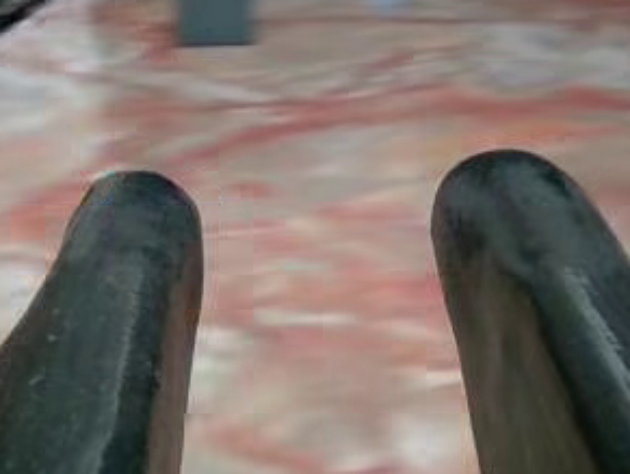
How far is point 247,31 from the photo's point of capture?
27.75 inches

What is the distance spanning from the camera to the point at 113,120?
54.3 centimetres

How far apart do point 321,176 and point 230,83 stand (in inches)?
6.82

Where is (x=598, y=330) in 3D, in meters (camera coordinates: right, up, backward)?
(0.022, -0.007, -0.070)

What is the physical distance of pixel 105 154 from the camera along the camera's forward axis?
1.613ft

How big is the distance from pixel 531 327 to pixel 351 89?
0.534 meters

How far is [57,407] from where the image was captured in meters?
0.062

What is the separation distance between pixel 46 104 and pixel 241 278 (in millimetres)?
265

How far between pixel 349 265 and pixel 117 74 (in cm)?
31.8

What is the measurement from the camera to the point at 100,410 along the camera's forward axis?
0.062m

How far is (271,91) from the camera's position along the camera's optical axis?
0.592 metres

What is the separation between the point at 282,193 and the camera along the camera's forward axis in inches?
17.71

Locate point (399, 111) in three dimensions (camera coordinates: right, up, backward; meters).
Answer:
(0.053, 0.081, -0.562)

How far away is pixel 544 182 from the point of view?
0.308 ft

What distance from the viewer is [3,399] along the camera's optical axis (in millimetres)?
63

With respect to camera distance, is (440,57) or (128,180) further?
(440,57)

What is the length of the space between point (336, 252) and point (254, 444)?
0.421 ft

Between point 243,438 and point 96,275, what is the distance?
0.724 ft

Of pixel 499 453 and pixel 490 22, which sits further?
pixel 490 22

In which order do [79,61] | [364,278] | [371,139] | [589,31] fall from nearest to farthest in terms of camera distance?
[364,278], [371,139], [79,61], [589,31]

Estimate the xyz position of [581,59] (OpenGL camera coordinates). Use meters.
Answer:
(0.203, 0.137, -0.678)

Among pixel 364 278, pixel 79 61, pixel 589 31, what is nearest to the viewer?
pixel 364 278
